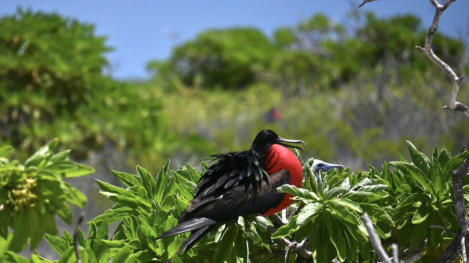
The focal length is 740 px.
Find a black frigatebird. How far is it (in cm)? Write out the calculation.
Location: (241, 186)
Edge pixels: (156, 239), (303, 142)
Apparent size = sqrt((303 - 156)**2 + (239 - 142)**2) = 176 px
Physical size ~ 75.5 cm
Distance = focal length * physical size / apparent size = 740 * 75.5 / 176 = 317.4 cm
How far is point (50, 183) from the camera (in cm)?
263.1
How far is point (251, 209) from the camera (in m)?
3.118
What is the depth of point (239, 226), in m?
3.085
